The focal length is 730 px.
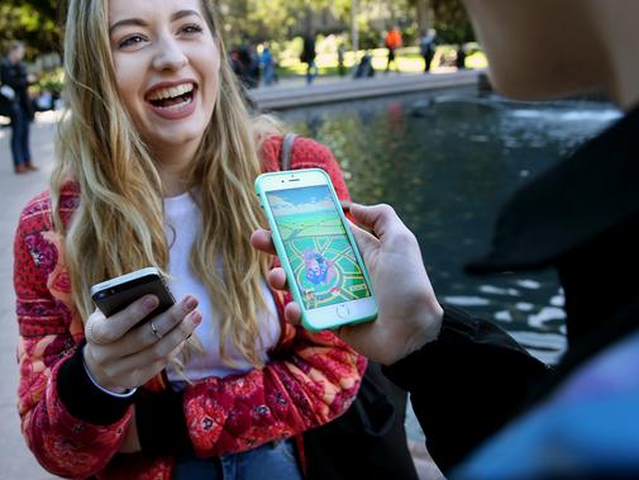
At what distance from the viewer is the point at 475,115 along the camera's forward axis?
16045 millimetres

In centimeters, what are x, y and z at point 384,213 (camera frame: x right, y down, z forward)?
(16, -6, 175)

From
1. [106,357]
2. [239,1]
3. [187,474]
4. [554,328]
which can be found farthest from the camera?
[239,1]

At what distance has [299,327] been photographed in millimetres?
2199

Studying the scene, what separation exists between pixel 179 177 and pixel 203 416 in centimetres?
78

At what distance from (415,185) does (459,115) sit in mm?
7180

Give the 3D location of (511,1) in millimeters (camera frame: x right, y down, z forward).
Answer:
(202, -250, 754)

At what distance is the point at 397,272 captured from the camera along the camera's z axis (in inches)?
63.2

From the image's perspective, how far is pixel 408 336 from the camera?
58.3 inches

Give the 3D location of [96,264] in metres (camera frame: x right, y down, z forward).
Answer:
(-0.62, 0.07, 2.04)

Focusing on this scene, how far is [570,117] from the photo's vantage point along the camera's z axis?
15570 millimetres

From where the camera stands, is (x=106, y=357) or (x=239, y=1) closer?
(x=106, y=357)

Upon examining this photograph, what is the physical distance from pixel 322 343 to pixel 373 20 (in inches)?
2865

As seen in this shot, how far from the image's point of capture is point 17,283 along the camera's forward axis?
206cm

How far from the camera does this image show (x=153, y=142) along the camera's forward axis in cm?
229

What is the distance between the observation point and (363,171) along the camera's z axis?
10.5 meters

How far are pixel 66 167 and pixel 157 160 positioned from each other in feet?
0.91

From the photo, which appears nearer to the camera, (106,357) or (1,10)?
(106,357)

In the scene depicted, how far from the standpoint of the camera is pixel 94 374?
1.74 meters

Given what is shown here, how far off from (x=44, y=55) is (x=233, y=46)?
17.3 metres

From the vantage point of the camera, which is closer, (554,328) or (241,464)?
(241,464)

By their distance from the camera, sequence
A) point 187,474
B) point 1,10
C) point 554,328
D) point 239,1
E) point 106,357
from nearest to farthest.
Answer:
point 106,357 → point 187,474 → point 554,328 → point 1,10 → point 239,1

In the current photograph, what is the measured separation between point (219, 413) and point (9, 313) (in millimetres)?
4024
